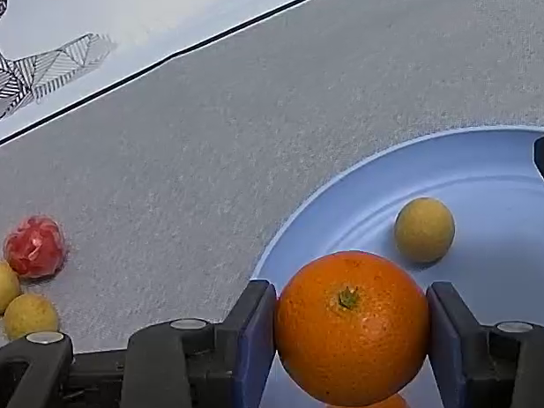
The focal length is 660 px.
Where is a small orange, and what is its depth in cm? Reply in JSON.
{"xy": [352, 319], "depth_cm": 13.5}
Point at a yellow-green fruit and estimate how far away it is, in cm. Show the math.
Pixel: (425, 227)
Edges: (424, 197), (424, 264)
Size in the image = 264 - 197 = 67 px
Real size: about 2.8 cm
Distance from the camera = focal length * real size / size in the image = 660 * 2.8 / 67 = 27.6 cm
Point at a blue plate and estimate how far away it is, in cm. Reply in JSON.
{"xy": [528, 255], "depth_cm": 27.1}
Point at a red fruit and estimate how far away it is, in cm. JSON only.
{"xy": [33, 248], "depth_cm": 29.1}
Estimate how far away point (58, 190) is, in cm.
34.9
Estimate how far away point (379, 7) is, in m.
0.434
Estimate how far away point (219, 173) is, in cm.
34.3
